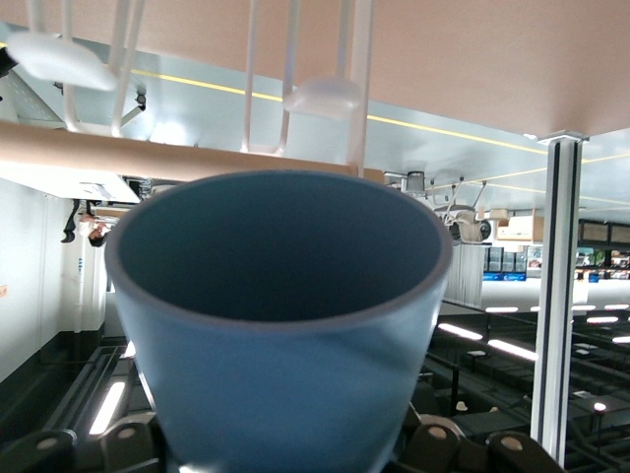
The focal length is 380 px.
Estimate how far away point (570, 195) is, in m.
0.663
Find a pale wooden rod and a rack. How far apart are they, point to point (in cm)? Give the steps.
Pale wooden rod: pixel (60, 147), depth ≈ 12.4 cm
Rack: pixel (360, 60), depth ≈ 18.3 cm
Offset in the image plane ≈ 11.9 cm
Depth offset = 18.3 - 12.4 = 5.9 cm
Distance = √(offset in the image plane² + depth offset²) = √(11.9² + 5.9²) = 13.3 cm
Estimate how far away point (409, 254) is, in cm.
10.8
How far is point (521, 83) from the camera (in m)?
0.432
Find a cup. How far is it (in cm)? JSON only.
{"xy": [281, 325], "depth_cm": 6.7}
